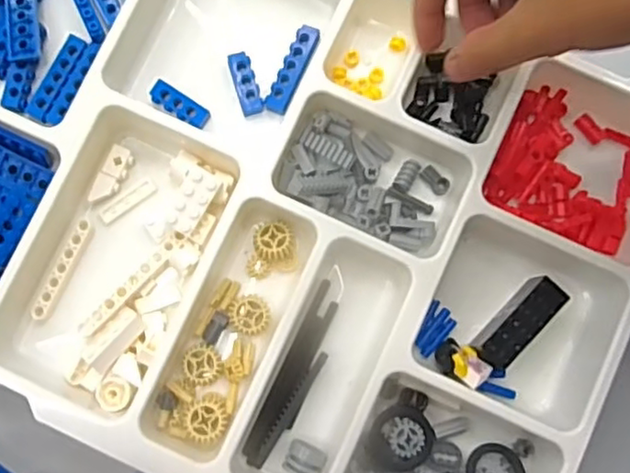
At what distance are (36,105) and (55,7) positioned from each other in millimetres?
56

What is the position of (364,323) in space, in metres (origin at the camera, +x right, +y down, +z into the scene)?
(0.024, 0.044, 0.324)

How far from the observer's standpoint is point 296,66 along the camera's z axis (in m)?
0.335

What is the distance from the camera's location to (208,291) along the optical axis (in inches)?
12.53

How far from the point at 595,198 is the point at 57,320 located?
0.927 ft

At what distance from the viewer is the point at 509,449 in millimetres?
319

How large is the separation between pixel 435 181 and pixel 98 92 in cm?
17.4

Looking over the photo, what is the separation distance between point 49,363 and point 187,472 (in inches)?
3.79

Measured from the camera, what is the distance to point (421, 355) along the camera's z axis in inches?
12.74

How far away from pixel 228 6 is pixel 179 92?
0.181 ft

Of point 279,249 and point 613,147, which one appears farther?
point 613,147

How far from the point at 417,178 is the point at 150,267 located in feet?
0.468

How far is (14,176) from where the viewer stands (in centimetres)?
31.1

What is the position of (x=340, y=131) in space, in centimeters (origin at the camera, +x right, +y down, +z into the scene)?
(1.2, -5.3, 32.7)

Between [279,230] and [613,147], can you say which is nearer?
[279,230]

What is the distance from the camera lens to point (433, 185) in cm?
33.4

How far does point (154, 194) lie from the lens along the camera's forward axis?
0.329 metres

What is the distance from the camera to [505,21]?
232 mm

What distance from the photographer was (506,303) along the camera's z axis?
32.8cm

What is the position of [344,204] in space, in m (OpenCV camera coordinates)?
(0.014, -0.016, 0.318)
